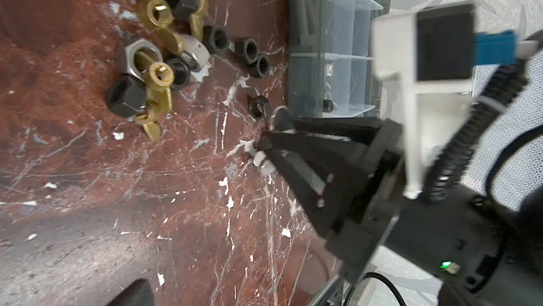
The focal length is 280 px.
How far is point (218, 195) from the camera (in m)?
0.264
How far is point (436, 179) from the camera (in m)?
0.143
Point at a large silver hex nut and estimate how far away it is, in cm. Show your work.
Position in the image: (139, 53)
Edge pixels: (122, 73), (152, 43)
Size in pixels = √((152 − 122)² + (73 − 43)²) = 42 px
Real size ≈ 2.5 cm
Distance from the camera = focal length × real size / size in pixels = 280 × 2.5 / 42 = 16.7 cm
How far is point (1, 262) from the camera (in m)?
0.140
